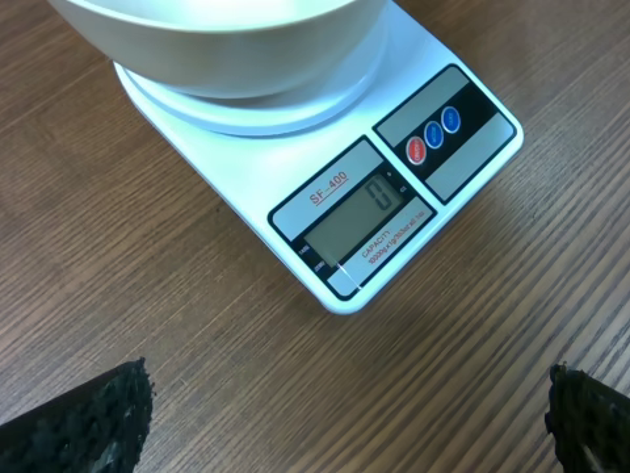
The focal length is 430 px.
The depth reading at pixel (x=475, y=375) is 20.6 cm.
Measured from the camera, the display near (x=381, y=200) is 21.2 cm away.
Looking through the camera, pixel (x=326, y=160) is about 21.3 cm away.
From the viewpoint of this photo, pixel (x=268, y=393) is 20.2 cm away.
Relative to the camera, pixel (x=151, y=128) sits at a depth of 24.2 cm.
